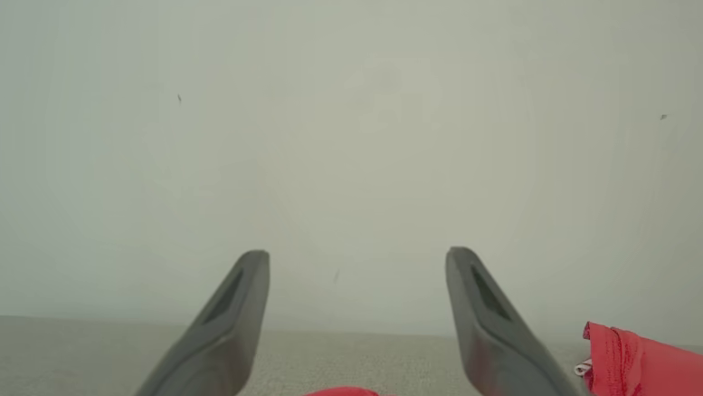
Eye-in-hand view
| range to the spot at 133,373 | 0.402 meters |
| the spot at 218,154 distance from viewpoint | 0.613 meters |
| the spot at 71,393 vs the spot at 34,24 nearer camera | the spot at 71,393 |
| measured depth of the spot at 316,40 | 0.556 meters |
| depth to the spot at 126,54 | 0.614 meters |
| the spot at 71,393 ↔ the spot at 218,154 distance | 0.334 meters |
